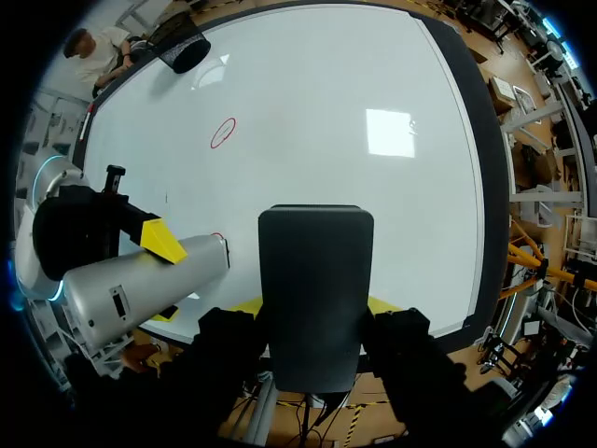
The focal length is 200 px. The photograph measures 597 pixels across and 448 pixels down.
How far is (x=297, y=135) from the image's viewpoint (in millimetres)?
210

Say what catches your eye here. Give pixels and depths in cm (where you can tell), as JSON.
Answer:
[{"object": "red ring", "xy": [222, 131]}, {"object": "small red trace", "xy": [216, 236], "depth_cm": 21.8}]

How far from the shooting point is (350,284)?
82 millimetres

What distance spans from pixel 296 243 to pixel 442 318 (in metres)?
0.277

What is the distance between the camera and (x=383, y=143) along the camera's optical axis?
204 mm

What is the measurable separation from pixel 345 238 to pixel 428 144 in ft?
0.683

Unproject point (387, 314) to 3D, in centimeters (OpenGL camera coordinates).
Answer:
(3.6, -4.1, -7.9)

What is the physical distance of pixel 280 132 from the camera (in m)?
0.211

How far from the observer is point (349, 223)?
79 mm

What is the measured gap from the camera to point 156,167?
22.5 cm

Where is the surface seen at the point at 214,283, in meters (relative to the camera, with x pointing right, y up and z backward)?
(-0.128, -0.078, -0.233)

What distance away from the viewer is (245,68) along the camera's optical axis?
0.672 feet

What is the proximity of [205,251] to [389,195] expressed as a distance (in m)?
0.207

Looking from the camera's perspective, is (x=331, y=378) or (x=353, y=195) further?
(x=353, y=195)

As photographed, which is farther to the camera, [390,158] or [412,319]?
[390,158]

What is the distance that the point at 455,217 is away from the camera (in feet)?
0.670

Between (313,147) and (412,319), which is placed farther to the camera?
(313,147)

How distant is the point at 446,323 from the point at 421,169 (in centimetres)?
22.9
